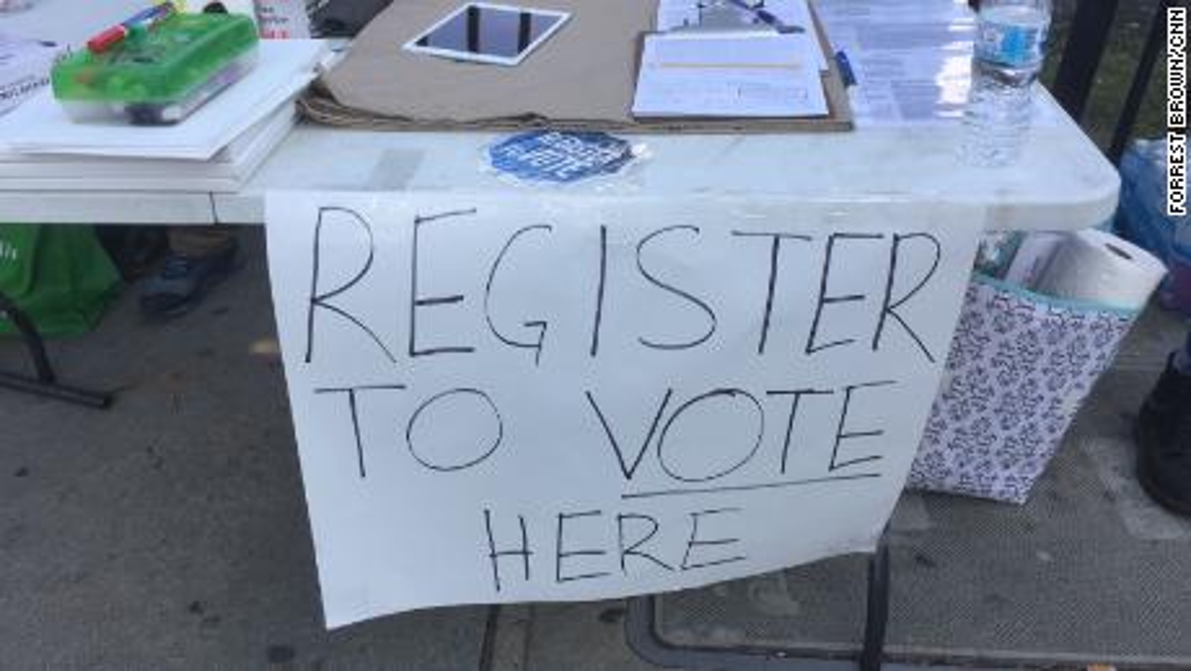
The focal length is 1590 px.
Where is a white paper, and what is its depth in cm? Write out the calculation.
Pixel: (599, 384)
Endpoints: (293, 410), (946, 353)
Apparent size = sqrt((946 - 293)^2 + (410 - 353)^2) = 655 px
Actual size: about 71.0 cm
Depth = focal length * actual size / apparent size = 1590 * 71.0 / 655 = 172.4 cm
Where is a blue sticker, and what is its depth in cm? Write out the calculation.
Pixel: (560, 156)
Endpoints: (490, 156), (630, 154)
Apparent size = sqrt((630 - 490)^2 + (156 - 154)^2) = 140 px
Actual size: about 14.6 cm
Depth = focal length * actual size / apparent size = 1590 * 14.6 / 140 = 165.8 cm
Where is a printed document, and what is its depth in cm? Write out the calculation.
Pixel: (728, 76)
Endpoints: (640, 76), (819, 76)
Apparent size = 819 - 640 = 179 px
Actual size: about 20.0 cm
Depth = focal length * actual size / apparent size = 1590 * 20.0 / 179 = 177.7 cm
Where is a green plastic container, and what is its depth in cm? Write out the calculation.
Pixel: (159, 71)
Endpoints: (58, 99), (255, 40)
Apparent size = sqrt((255 - 58)^2 + (99 - 40)^2) = 206 px
Actual size: about 20.7 cm
Depth = focal length * actual size / apparent size = 1590 * 20.7 / 206 = 159.8 cm
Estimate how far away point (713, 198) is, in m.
1.601
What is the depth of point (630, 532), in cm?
187.4
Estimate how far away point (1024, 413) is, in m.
2.201
